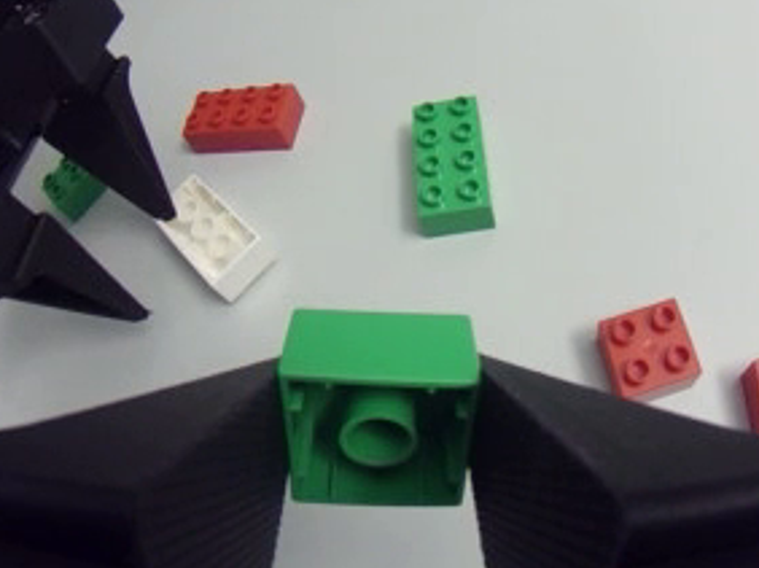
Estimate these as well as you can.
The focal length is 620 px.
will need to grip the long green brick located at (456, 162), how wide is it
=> ~33 mm
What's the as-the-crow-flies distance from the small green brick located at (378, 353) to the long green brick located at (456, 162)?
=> ~177 mm
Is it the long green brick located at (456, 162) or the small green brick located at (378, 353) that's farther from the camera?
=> the long green brick
